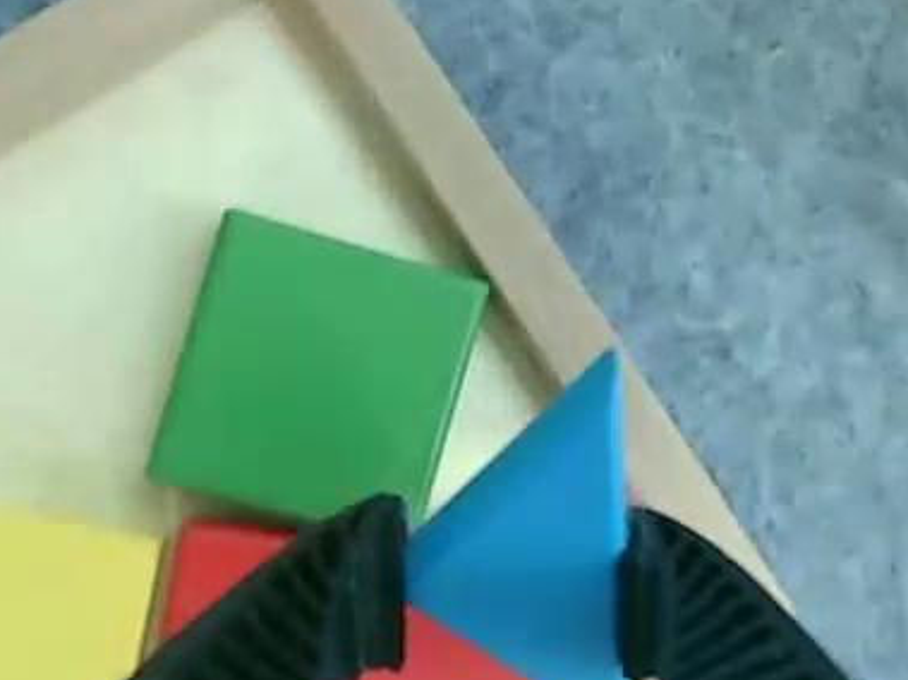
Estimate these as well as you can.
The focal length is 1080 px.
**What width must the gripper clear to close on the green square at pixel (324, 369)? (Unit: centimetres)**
Maybe 3 centimetres.

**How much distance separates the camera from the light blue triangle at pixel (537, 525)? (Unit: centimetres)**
Around 11 centimetres.

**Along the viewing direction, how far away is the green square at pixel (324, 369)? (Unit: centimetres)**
Its depth is about 14 centimetres.

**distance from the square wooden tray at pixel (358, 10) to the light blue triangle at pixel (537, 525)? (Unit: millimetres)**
Somewhere around 73 millimetres.

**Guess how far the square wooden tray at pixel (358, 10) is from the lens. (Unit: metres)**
The depth is 0.14 metres.

